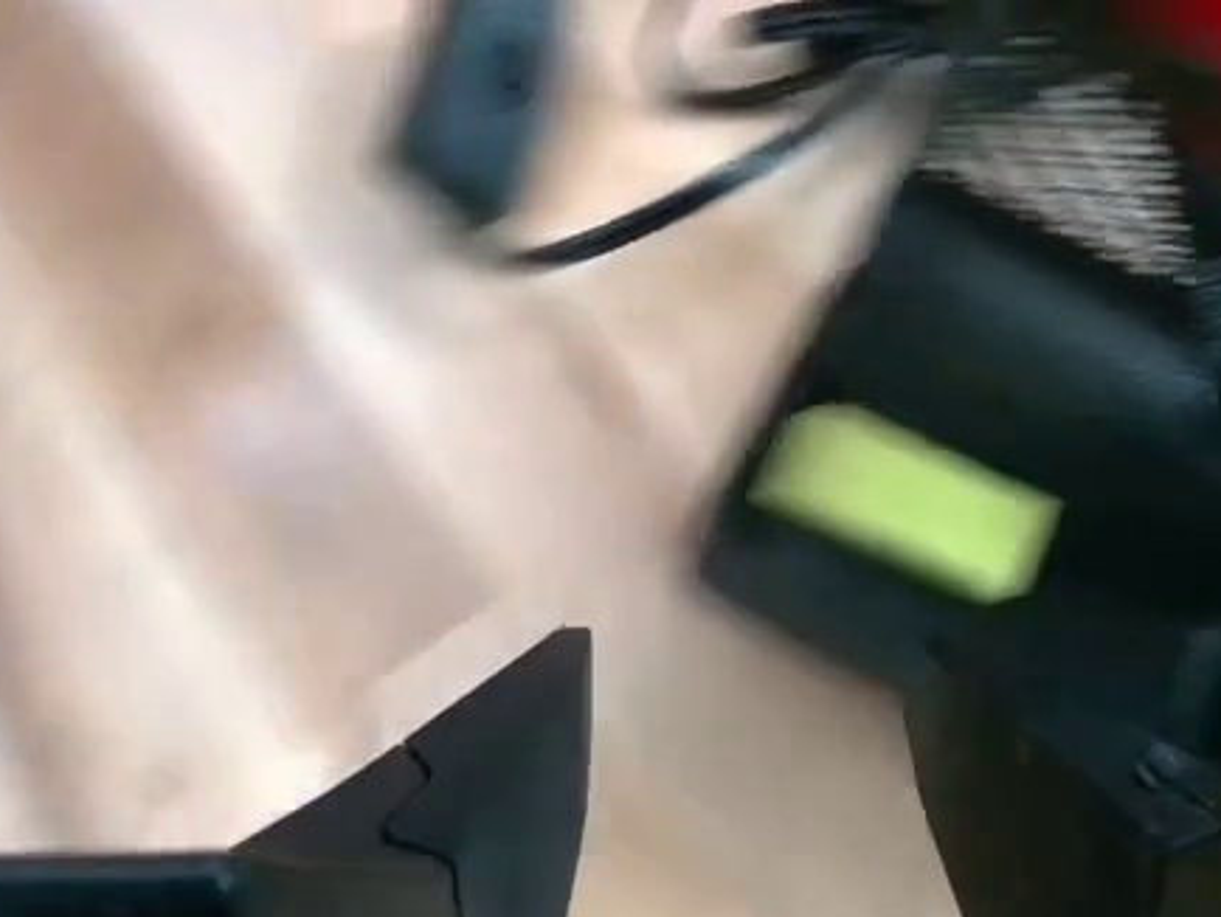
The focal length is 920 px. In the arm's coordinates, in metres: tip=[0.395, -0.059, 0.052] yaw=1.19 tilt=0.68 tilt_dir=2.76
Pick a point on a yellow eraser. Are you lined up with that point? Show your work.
Yellow eraser: pixel (910, 504)
Where the gripper would land, going straight down: (733, 712)
Gap right in the picture ≈ 0.033 m
Gap up in the picture ≈ 0.037 m
Picture right, in the arm's axes = (cos(yaw), sin(yaw)) = (cos(1.19), sin(1.19)) = (0.372, 0.928)
Picture up, in the arm's axes = (-sin(yaw), cos(yaw)) = (-0.928, 0.372)
Move = gap right × picture right + gap up × picture up = 0.033 × (0.372, 0.928) + 0.037 × (-0.928, 0.372) = (-0.022, 0.044) m
New position = tip + move = (0.395, -0.059) + (-0.022, 0.044) = (0.373, -0.015) m
Length of the move = √((-0.022)² + 0.044²) = 0.049 m
Lined up (within 0.02 m)? 0.049 ≥ 0.02, so no
